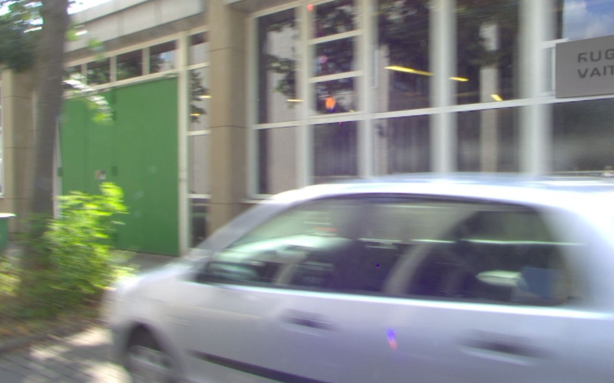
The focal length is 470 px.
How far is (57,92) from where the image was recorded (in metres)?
5.61

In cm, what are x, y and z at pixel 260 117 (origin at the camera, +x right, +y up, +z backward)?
(-80, 126, -850)

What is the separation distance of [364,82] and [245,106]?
233 cm

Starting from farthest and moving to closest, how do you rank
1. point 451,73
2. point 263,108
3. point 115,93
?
point 115,93 → point 263,108 → point 451,73

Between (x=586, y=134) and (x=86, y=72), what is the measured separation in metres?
10.7

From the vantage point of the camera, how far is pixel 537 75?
534 centimetres

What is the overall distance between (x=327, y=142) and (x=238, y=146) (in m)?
1.66

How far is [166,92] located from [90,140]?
293 centimetres

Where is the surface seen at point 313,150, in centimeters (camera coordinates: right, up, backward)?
(12, 63, -759)

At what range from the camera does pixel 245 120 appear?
8.21 m

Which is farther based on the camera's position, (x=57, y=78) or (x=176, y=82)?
(x=176, y=82)

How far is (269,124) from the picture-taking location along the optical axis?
8.09m

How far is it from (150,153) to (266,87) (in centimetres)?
314

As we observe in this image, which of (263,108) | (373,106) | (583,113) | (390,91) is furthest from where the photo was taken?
(390,91)

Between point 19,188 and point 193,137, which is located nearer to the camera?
point 193,137

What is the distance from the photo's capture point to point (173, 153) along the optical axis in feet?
31.6

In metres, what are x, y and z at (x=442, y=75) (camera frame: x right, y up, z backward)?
(1.80, 1.48, -6.09)

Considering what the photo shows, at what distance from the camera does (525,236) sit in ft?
5.83

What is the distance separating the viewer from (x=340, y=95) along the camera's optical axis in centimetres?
2465

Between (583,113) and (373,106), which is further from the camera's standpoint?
(373,106)

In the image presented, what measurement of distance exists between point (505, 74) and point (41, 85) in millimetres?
5484

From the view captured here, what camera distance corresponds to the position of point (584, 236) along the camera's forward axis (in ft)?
5.31

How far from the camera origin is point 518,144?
564cm
